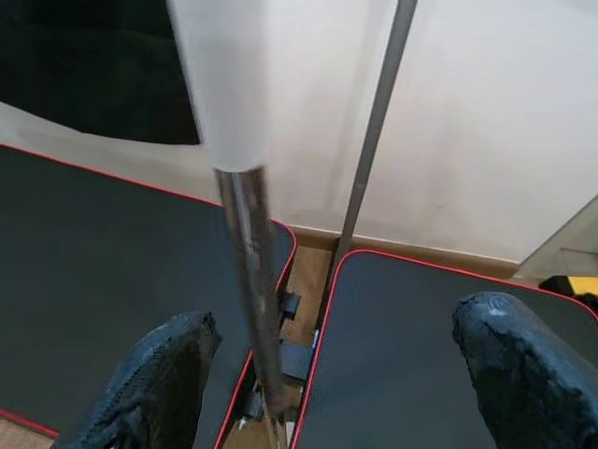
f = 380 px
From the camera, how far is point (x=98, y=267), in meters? I'd estimate 0.405m.
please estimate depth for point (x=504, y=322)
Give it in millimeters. About 77mm from the camera.
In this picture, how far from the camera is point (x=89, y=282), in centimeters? That's 39.6cm.
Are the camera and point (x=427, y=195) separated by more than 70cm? yes
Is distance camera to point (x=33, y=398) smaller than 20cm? no
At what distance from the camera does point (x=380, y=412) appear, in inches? That's 12.8in.
